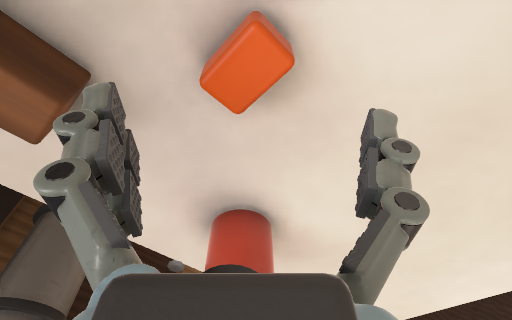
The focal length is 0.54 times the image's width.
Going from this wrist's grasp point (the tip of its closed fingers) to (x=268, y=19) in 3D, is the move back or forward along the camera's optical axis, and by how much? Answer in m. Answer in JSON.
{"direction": "forward", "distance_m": 0.051}

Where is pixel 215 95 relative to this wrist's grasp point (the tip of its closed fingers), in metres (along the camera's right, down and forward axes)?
(-0.024, -0.026, 0.055)

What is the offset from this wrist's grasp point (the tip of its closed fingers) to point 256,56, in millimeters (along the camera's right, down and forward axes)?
(5, -47, 36)

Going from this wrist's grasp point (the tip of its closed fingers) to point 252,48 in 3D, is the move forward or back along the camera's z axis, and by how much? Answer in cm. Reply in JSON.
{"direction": "forward", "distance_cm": 3.3}

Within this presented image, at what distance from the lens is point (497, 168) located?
291mm

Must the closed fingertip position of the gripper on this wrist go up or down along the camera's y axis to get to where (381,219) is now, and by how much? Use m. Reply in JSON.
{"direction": "down", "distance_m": 0.038}

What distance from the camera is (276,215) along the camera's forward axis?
1.125 feet

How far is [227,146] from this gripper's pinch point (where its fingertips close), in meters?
0.13

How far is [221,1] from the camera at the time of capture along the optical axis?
188 millimetres

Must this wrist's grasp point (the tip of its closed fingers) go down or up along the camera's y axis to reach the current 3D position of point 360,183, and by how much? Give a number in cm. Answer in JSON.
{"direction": "down", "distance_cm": 2.8}

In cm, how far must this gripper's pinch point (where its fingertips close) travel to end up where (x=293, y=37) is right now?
9.6

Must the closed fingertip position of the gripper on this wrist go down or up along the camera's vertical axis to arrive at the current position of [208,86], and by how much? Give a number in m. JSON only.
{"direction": "up", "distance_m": 0.031}

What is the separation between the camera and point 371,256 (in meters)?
0.08

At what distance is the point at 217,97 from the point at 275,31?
0.192 ft

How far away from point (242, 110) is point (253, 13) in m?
0.06

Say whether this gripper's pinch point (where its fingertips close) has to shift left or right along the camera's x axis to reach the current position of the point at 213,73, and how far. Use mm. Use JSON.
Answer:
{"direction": "left", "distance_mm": 24}

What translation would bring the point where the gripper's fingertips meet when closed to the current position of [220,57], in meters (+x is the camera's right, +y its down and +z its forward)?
(-0.019, -0.047, 0.040)

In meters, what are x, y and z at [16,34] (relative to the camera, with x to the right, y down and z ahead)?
(-0.159, -0.083, 0.189)

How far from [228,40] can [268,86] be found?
0.04 m

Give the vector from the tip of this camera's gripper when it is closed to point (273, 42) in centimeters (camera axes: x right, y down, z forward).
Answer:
(1.5, -5.4, 3.2)
